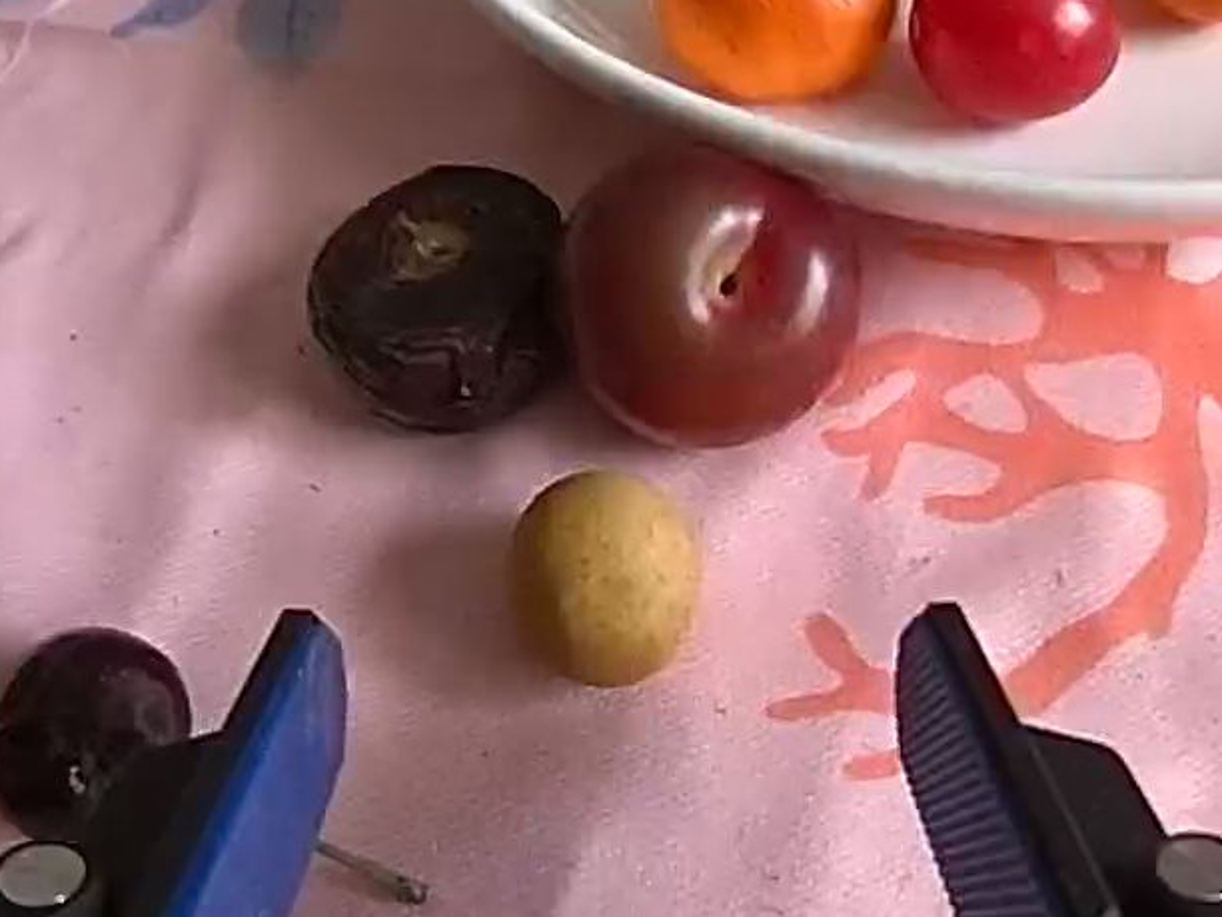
- Can I get the width of the small tan fruit located at 606,556?
- roughly 22 millimeters
- How far does the camera sit from the small tan fruit located at 606,556?
- Approximately 141 millimeters.
